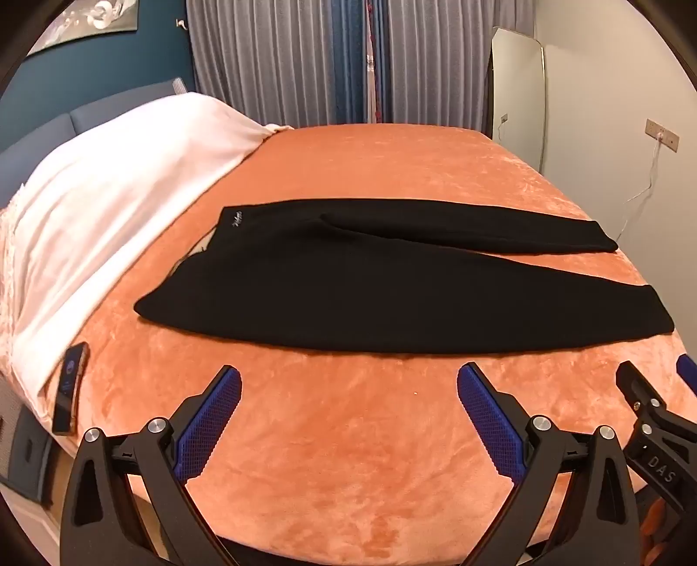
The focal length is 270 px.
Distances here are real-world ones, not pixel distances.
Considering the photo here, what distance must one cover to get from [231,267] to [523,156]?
260.6 cm

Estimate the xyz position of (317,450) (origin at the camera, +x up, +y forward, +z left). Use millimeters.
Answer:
(-123, 184, 24)

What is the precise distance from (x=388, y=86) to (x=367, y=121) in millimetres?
319

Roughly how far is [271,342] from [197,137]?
0.823m

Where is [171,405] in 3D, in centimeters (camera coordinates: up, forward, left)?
(-11.2, 21.1, 17.7)

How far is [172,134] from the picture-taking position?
1.999 feet

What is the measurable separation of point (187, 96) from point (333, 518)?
49.89 inches

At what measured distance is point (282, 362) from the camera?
252 mm

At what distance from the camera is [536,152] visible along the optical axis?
1.649 metres

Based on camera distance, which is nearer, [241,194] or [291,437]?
[291,437]

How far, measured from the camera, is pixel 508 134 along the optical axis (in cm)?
197.8

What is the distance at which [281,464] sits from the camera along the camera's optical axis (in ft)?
0.575

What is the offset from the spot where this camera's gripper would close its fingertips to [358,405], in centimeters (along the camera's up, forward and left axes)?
(-6.0, 8.3, -0.8)

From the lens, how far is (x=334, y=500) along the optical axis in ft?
0.503

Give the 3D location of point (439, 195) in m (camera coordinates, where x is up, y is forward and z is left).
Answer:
(0.206, 0.527, -0.192)

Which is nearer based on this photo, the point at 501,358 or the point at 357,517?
the point at 357,517

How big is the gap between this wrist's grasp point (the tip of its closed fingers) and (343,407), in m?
0.104

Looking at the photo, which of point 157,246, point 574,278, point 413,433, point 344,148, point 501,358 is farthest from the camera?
point 344,148

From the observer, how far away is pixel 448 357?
243 mm

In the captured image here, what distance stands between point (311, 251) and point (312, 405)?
0.163 metres

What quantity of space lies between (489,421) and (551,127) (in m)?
2.393

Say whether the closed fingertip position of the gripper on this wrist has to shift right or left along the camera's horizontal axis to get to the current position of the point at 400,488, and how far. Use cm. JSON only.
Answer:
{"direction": "right", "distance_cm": 3.8}

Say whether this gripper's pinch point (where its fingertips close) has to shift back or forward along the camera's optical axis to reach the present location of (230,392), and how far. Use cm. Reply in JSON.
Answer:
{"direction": "back", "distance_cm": 3.4}

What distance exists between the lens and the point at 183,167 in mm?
637

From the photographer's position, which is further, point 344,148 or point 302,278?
point 344,148

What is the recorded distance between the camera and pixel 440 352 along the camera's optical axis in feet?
0.798

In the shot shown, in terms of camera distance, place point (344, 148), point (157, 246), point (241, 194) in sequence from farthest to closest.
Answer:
point (344, 148), point (241, 194), point (157, 246)
